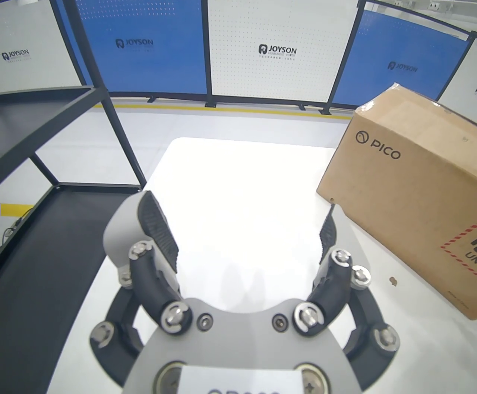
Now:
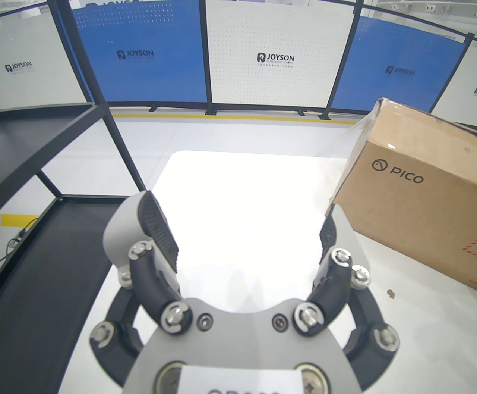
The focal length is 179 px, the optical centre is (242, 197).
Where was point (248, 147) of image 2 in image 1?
[247, 141]
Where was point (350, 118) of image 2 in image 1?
[351, 113]
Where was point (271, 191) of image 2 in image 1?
[273, 179]
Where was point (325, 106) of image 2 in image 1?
[326, 100]
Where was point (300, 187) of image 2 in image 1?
[302, 176]
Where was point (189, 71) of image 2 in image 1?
[189, 62]
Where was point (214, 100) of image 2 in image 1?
[214, 92]
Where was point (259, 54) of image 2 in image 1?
[261, 46]
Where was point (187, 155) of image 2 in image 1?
[187, 143]
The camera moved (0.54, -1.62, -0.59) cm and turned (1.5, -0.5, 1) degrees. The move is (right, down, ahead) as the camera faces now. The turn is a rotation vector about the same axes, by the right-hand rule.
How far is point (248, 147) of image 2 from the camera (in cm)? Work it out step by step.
In image 1: (247, 141)
Lens distortion: small
With the camera's turn undone = (247, 141) rotated by (-1.5, 0.5, -1) degrees = (248, 146)
Disparity in y = 146 − 147 = -1 px, too small to triangulate
Depth by eye ≈ 177.2 cm
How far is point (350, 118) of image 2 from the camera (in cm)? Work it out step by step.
In image 1: (351, 113)
Lens distortion: small
With the camera's turn undone = (351, 113) rotated by (-1.5, 0.5, -1) degrees = (350, 116)
Disparity in y = 116 − 118 = -2 px, too small to triangulate
Depth by eye ≈ 238.1 cm
